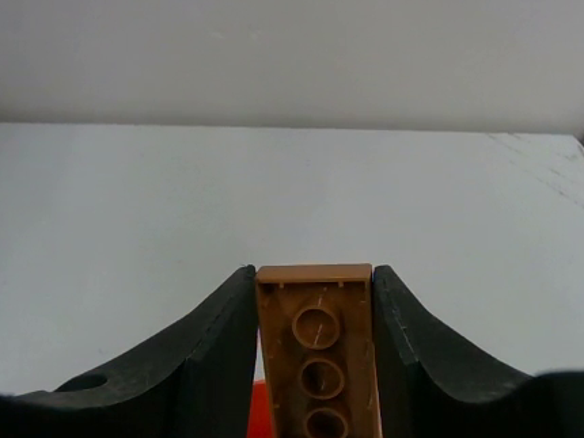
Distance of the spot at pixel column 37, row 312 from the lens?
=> Approx. 39.5cm.
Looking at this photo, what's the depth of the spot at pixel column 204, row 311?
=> Approx. 11.2cm.
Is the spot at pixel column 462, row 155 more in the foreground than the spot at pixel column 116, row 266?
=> No.
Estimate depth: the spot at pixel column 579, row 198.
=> Approx. 56.0cm.
